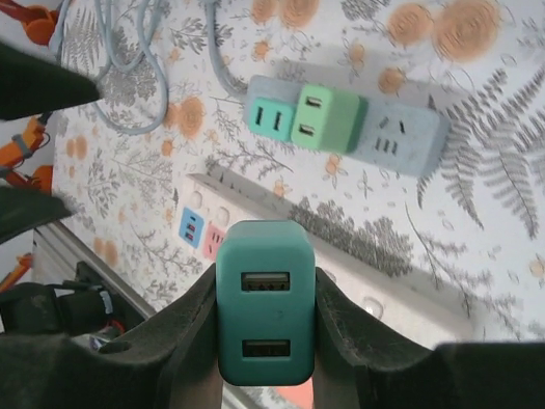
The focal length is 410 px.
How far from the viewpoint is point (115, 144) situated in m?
0.577

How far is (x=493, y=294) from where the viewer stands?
26.3 centimetres

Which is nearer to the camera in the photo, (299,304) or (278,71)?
(299,304)

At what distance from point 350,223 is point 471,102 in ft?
0.408

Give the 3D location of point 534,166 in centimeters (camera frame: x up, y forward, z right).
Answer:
(2.3, 24.6, 15.9)

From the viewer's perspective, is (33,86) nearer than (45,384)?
No

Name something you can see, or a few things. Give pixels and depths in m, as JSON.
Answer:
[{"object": "green plug", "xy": [327, 118], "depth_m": 0.258}, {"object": "mint plug", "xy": [272, 118], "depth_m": 0.286}, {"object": "teal plug", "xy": [264, 284], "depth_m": 0.105}, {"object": "grey socket strip", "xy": [402, 139], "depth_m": 0.272}]

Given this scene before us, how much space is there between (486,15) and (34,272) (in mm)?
881

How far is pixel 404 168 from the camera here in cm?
27.2

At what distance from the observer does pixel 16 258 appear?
80.9cm

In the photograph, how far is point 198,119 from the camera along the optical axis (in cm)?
45.3

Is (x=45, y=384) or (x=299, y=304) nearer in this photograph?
(x=45, y=384)

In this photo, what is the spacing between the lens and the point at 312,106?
26.3 centimetres

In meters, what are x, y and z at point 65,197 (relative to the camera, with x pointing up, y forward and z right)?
(0.011, 0.701, -0.355)

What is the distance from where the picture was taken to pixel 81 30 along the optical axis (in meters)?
0.630

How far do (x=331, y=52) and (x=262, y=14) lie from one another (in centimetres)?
9.2

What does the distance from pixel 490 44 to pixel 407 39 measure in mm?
57

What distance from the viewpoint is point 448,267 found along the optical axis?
11.07 inches
